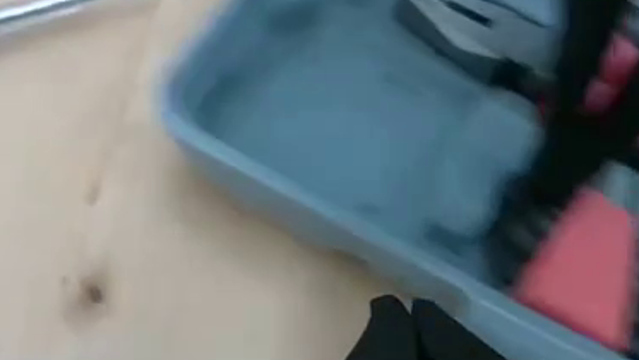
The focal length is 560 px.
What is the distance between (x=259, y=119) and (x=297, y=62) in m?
0.023

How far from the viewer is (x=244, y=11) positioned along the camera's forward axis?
150 millimetres

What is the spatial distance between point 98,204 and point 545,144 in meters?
0.107

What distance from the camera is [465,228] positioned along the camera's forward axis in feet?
0.445

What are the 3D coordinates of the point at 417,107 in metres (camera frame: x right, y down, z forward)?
(0.028, -0.021, 0.161)

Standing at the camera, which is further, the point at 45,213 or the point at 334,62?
the point at 334,62

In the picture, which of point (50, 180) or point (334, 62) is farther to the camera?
point (334, 62)

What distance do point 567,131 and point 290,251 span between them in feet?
0.235

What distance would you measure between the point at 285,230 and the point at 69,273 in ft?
0.164

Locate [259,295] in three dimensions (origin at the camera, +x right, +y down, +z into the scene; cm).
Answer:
(-1.4, 2.8, 13.2)

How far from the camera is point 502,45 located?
0.167 m

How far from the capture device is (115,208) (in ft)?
0.448

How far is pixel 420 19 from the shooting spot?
0.557 feet

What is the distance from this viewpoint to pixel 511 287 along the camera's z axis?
126mm

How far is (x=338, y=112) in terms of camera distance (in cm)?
15.6

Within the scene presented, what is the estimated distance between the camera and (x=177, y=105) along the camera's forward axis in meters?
0.136

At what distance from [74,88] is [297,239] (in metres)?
0.070

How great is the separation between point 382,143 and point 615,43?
0.062 metres

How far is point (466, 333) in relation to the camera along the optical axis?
0.087m

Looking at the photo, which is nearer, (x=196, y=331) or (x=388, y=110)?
(x=196, y=331)

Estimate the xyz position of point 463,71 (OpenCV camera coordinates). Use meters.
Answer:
(0.044, -0.033, 0.169)
